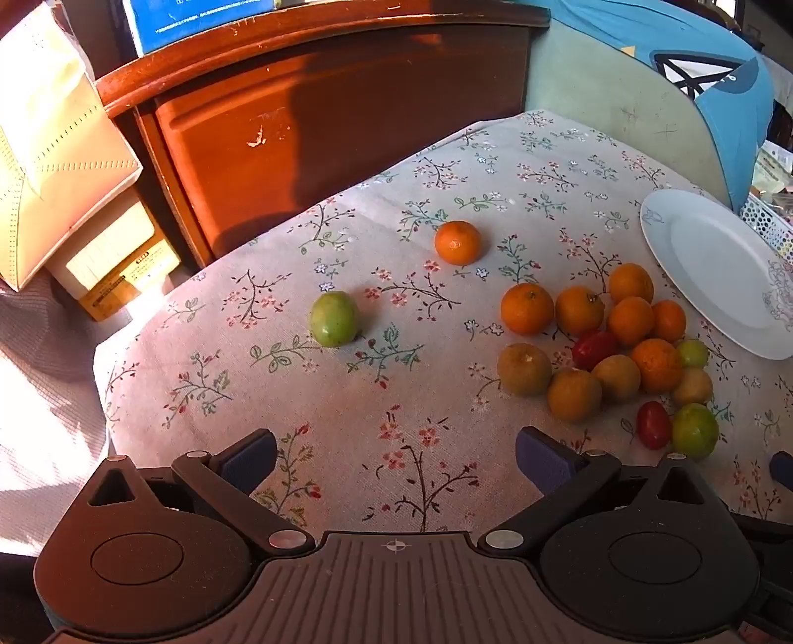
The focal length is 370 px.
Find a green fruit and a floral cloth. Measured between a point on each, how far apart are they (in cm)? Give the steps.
Green fruit: at (334, 318), depth ≈ 19.6 cm
Floral cloth: at (395, 428), depth ≈ 18.1 cm
Difference across the image ≈ 6.4 cm
Depth difference = 19.6 - 18.1 = 1.5 cm
Total distance = √(difference across the image² + depth difference²) = √(6.4² + 1.5²) = 6.6 cm
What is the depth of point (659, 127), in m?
0.30
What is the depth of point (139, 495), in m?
0.06
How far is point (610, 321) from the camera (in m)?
0.20
